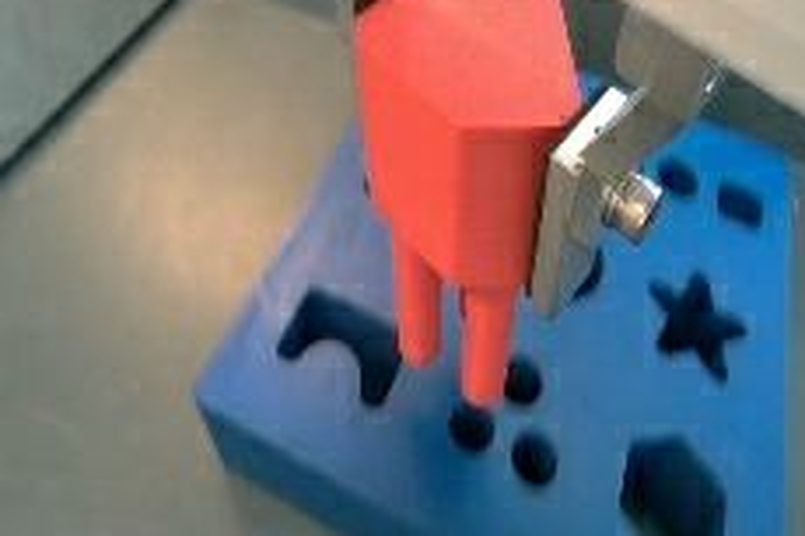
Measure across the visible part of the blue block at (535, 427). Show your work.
True span: about 24.1 cm
Opposite edges: (207, 420), (784, 434)
Apparent span = sqrt((784 - 207)^2 + (434 - 420)^2) = 577 px
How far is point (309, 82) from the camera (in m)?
0.387
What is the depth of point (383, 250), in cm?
25.8
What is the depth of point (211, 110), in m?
0.368
